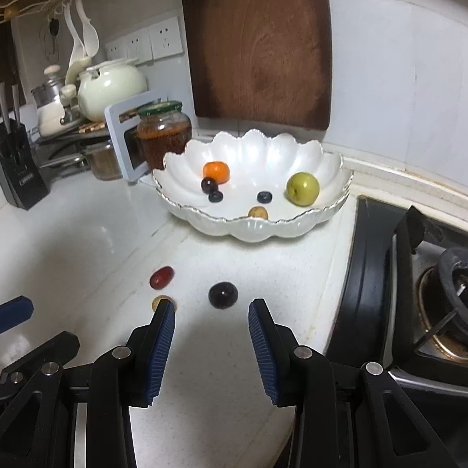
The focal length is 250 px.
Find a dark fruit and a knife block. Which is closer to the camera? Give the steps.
Dark fruit: pixel (222, 295), depth ~ 22.9 cm
Knife block: pixel (22, 183), depth ~ 45.8 cm
Compare the depths: 22.9 < 45.8
Answer: dark fruit
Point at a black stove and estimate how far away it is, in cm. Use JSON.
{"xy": [420, 297], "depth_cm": 19.2}
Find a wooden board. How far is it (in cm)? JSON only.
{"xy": [240, 67], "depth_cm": 35.7}
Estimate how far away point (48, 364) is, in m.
0.06
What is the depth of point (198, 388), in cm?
17.9
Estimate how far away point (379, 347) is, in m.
0.17
